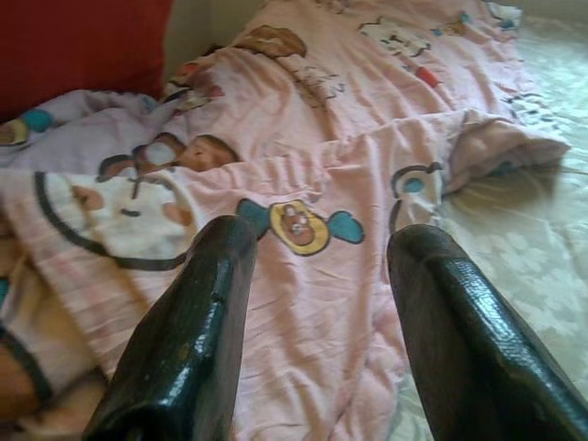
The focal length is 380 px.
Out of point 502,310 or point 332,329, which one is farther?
point 332,329

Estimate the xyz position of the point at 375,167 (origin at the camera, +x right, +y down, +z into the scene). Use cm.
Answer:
(10.8, -7.1, 48.7)

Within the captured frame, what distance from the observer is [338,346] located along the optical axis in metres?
0.358

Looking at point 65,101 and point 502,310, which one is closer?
point 502,310

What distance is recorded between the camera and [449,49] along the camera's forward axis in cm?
90.2

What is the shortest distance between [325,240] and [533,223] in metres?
0.336

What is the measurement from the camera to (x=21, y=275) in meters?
0.299

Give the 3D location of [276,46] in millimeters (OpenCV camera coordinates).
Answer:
(-36, -377, 793)

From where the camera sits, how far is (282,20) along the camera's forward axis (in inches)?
35.93

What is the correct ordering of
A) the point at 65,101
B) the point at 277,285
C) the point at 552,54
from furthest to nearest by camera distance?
the point at 552,54
the point at 65,101
the point at 277,285

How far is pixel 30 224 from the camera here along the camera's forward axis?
0.302m

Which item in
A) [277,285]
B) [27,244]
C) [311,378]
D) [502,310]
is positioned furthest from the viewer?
[277,285]

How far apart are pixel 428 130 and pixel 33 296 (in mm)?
490

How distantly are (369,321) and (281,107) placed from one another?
39.9 cm

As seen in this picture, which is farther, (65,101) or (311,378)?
(65,101)

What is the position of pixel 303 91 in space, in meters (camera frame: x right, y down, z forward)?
(0.019, -0.236, 0.670)

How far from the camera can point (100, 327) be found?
0.980ft

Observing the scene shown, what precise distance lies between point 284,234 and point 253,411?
18.0 centimetres

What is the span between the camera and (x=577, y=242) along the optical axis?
1.714 ft

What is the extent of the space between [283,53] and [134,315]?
637 millimetres

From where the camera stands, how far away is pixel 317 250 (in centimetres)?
41.8

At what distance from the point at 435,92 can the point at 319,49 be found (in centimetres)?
26.9

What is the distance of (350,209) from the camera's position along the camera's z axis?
45.6 centimetres
